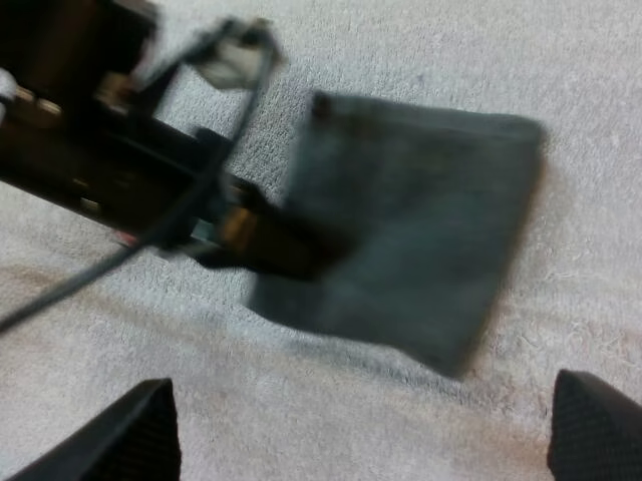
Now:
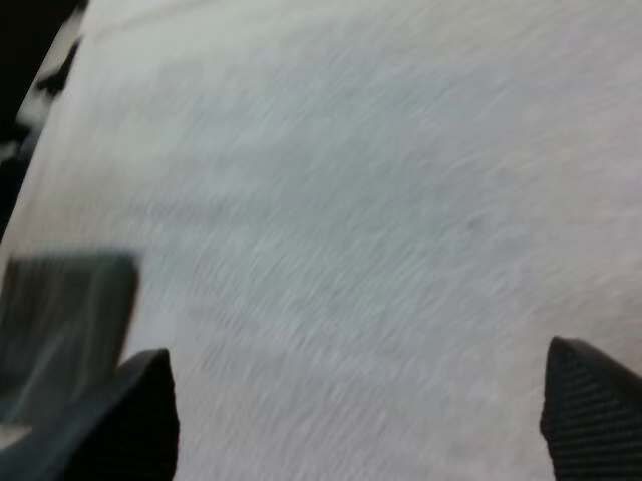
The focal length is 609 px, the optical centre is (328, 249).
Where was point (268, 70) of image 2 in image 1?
out of view
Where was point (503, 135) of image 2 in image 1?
out of view
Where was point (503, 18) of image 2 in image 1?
out of view
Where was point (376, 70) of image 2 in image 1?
out of view
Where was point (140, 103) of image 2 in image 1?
out of view
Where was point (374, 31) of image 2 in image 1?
out of view
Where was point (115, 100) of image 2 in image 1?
out of view
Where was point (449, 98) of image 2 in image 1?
out of view
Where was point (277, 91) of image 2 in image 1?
out of view
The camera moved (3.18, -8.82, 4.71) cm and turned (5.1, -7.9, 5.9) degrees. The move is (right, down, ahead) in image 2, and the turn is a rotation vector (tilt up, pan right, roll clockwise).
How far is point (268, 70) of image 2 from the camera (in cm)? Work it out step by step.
Match in image 1: out of view, so can't triangulate
Estimated depth ≈ 50.6 cm
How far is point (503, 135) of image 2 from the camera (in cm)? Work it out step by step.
Match in image 1: out of view, so can't triangulate
Estimated depth ≈ 37.2 cm
